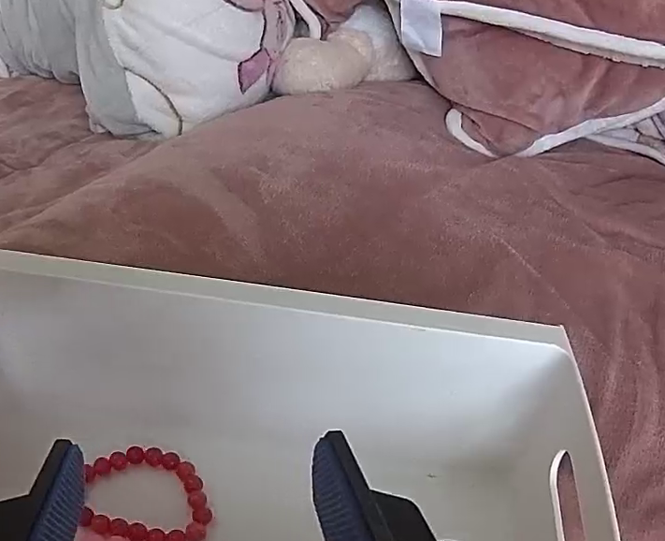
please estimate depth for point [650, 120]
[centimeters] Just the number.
59.9
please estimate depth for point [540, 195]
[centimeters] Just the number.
53.3
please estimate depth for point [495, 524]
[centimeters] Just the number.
27.2
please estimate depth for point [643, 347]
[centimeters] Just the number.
37.4
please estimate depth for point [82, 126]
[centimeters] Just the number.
69.3
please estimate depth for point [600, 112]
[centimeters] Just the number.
56.5
